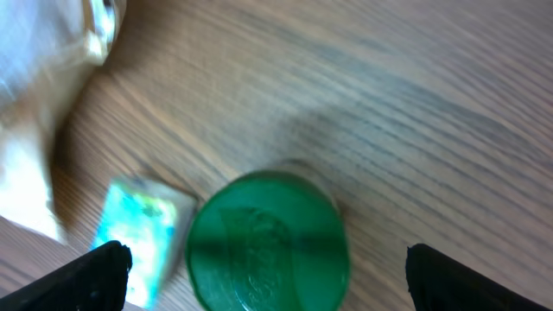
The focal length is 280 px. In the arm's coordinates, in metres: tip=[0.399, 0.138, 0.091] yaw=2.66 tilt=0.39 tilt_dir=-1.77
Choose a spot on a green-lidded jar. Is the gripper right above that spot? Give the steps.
Green-lidded jar: pixel (268, 257)
Where the gripper would land: (277, 243)
Offset right in the picture ≈ -0.003 m
Offset up in the picture ≈ -0.006 m
Picture right, in the arm's axes = (cos(yaw), sin(yaw)) = (cos(2.66), sin(2.66)) = (-0.886, 0.463)
Picture up, in the arm's axes = (-sin(yaw), cos(yaw)) = (-0.463, -0.886)
Move = offset right × picture right + offset up × picture up = -0.003 × (-0.886, 0.463) + (-0.006) × (-0.463, -0.886) = (0.005, 0.004) m
Target = tip + move = (0.399, 0.138) + (0.005, 0.004) = (0.404, 0.142) m
Distance to move = √(0.005² + 0.004²) = 0.006 m
Lined up (within 0.02 m)? 0.006 < 0.02, so yes
